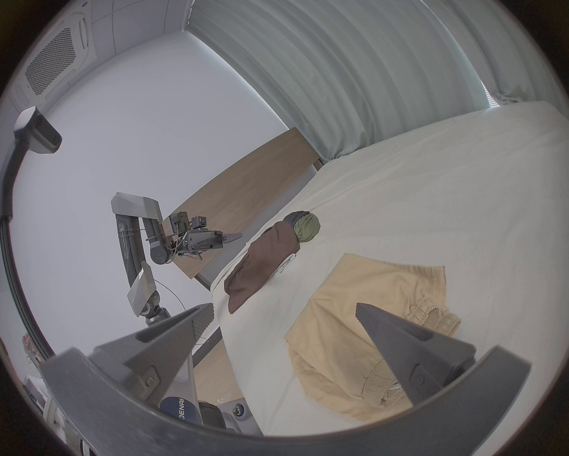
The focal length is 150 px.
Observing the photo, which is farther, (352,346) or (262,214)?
(262,214)

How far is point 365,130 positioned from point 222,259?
140.1 centimetres

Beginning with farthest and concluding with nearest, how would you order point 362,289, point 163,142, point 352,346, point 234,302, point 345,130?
point 345,130 → point 163,142 → point 234,302 → point 362,289 → point 352,346

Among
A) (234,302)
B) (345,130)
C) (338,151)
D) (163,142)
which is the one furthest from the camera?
(338,151)

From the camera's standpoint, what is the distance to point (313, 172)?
142.4cm

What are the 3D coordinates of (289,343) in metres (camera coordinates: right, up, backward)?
(0.012, -0.219, -0.251)

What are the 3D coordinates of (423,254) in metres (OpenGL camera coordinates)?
(0.263, -0.048, -0.225)

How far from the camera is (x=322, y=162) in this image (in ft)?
4.69

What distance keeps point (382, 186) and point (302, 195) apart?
0.63 m

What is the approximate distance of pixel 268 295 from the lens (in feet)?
1.52

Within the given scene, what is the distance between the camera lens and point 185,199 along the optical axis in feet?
3.08

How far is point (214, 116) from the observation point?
1.03 meters

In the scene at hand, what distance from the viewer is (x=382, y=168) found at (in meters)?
0.60

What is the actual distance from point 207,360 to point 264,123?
2.10m

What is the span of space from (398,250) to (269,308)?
14.27 inches

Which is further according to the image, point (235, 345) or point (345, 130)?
point (345, 130)

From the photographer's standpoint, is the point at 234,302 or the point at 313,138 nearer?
the point at 234,302

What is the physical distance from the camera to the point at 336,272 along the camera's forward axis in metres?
0.31

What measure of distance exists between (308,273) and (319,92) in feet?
4.31

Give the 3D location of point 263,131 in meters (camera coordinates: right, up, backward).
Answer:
(-0.178, 0.875, -1.238)

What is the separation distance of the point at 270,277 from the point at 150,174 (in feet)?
3.49

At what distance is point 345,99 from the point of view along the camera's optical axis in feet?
2.79

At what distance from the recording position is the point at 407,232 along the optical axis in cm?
28.6
